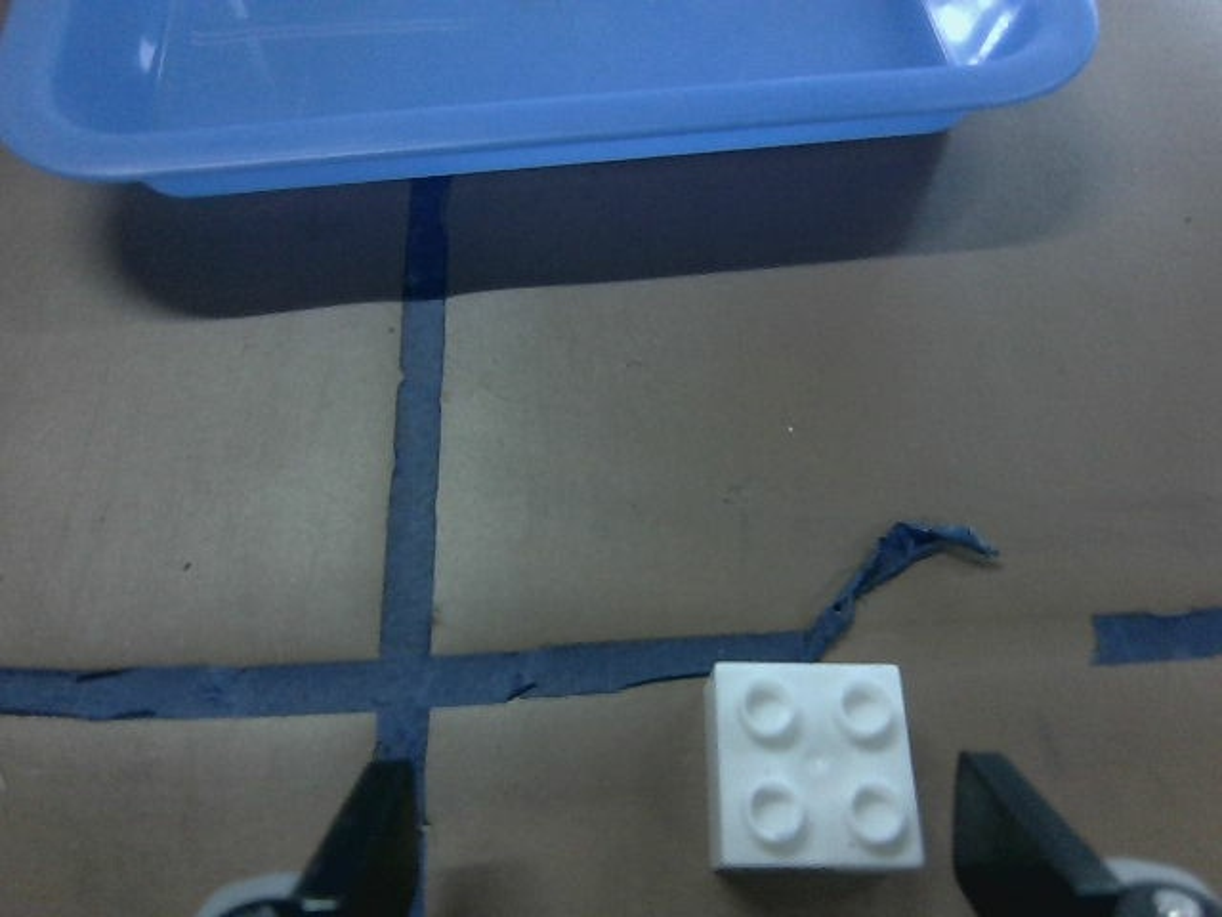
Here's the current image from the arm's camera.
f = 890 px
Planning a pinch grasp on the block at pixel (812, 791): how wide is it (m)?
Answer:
0.033 meters
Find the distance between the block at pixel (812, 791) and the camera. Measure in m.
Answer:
0.145 meters
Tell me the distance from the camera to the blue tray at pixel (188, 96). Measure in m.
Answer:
0.247 meters
